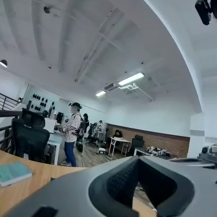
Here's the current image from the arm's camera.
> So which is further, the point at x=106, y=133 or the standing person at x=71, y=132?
That's the point at x=106, y=133.
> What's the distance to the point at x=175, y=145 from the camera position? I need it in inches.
About 82.7 in.
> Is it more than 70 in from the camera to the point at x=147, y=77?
Yes
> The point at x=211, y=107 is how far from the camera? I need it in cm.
Roughly 133.7 cm from the viewpoint.
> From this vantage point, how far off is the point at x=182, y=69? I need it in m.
It's about 0.815 m away.
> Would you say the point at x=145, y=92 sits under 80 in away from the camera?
No
